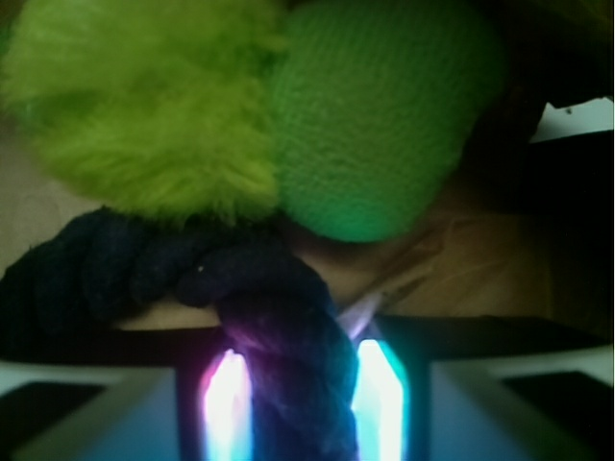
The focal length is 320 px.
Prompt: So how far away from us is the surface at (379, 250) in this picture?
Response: 6.4 centimetres.

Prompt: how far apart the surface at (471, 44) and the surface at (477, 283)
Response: 4.6 centimetres.

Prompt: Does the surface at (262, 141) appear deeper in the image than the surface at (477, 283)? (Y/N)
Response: N.

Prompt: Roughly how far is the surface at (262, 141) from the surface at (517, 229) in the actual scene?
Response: 5.8 centimetres.

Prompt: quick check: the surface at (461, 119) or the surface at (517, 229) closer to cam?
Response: The surface at (461, 119).

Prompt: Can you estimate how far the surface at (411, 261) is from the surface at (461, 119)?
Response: 3.1 centimetres.

